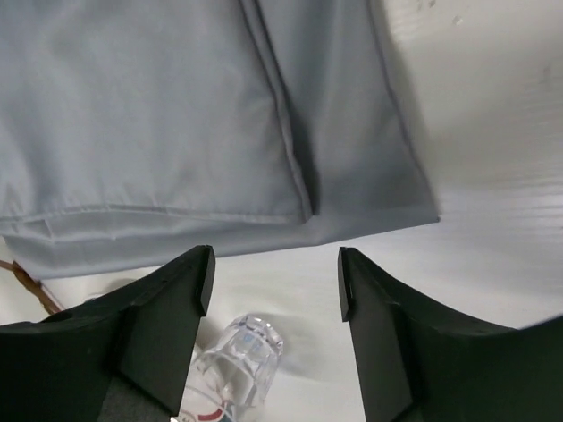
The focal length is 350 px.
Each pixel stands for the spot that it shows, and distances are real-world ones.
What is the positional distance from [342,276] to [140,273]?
21.8 centimetres

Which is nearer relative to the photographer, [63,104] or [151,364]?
[151,364]

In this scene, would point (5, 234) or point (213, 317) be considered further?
point (5, 234)

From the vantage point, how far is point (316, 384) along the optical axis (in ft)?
0.886

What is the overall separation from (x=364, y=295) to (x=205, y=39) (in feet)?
0.465

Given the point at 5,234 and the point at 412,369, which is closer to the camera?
the point at 412,369

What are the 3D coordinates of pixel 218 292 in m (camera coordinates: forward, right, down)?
(0.272, -0.049, 0.063)

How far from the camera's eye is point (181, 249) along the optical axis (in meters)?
0.263

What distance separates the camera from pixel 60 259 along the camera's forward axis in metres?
0.362

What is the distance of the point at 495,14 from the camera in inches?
4.75

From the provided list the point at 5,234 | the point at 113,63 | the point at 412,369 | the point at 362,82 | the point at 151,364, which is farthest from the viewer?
the point at 5,234

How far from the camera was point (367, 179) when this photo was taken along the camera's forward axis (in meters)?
0.171

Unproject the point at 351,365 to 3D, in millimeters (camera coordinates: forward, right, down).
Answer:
(242, 49, 107)

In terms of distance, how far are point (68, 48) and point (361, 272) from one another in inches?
8.70

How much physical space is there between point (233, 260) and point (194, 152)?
81 mm

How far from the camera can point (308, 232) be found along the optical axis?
200mm

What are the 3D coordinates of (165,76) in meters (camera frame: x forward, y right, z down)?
(0.192, -0.063, -0.074)

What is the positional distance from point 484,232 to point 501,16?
0.088 m

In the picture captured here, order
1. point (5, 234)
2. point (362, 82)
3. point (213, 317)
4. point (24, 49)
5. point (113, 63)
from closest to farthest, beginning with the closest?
1. point (362, 82)
2. point (113, 63)
3. point (24, 49)
4. point (213, 317)
5. point (5, 234)

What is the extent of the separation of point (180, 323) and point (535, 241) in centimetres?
15.0

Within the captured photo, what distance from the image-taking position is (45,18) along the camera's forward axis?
211 millimetres

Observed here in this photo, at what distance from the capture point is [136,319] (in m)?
0.082

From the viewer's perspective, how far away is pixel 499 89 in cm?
13.0
